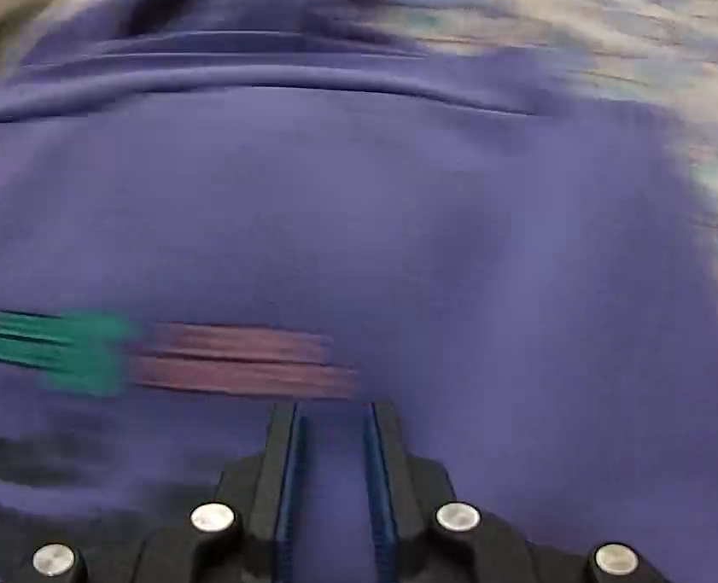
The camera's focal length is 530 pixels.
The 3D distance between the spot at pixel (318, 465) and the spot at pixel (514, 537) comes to 2.2 in.
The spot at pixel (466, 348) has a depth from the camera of 5.4 in.
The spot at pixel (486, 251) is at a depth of 6.2 in.
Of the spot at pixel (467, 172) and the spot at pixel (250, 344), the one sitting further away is the spot at pixel (467, 172).
